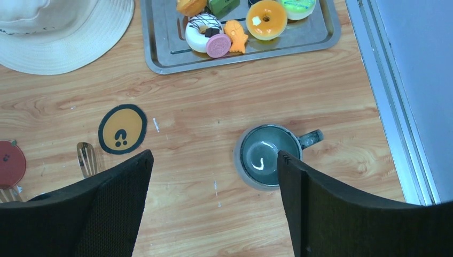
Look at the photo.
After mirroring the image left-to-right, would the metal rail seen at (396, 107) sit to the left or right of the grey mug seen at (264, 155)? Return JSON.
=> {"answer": "left"}
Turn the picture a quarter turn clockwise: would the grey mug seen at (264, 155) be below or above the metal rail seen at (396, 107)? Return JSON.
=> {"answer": "above"}
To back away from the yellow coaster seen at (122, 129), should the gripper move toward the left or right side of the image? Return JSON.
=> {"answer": "right"}
